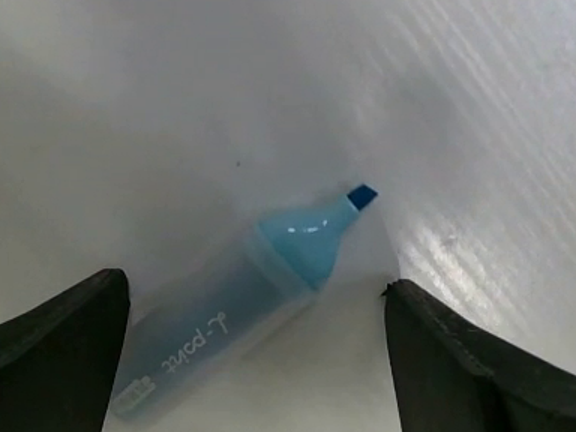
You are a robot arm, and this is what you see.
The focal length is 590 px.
please estimate depth for the translucent light blue highlighter at pixel (266,273)
Report lengths in inches. Round it. Spell it out. six inches
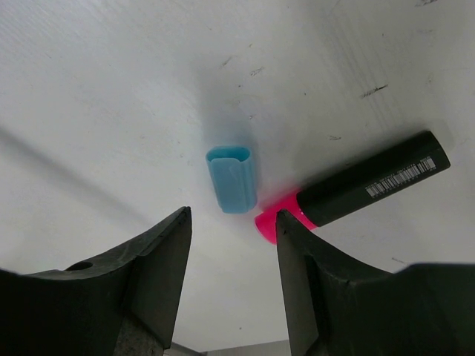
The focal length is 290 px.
please estimate depth for the sky-blue cap
Report lengths in inches. Round it. Spell it out. six inches
